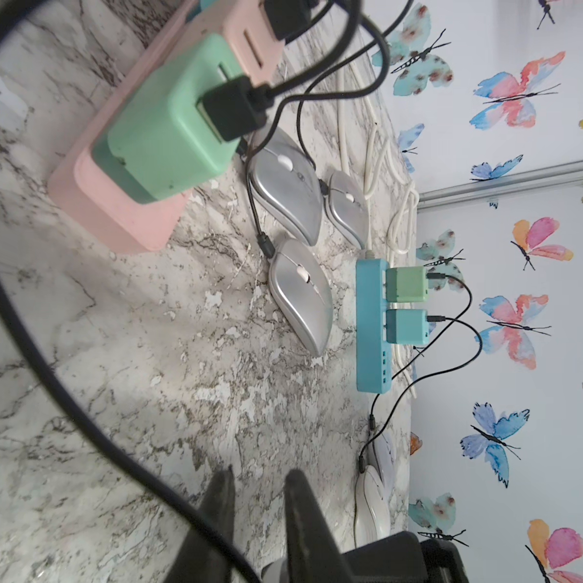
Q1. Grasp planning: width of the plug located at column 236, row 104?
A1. approximately 1.9 cm

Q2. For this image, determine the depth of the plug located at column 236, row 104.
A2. approximately 9.3 cm

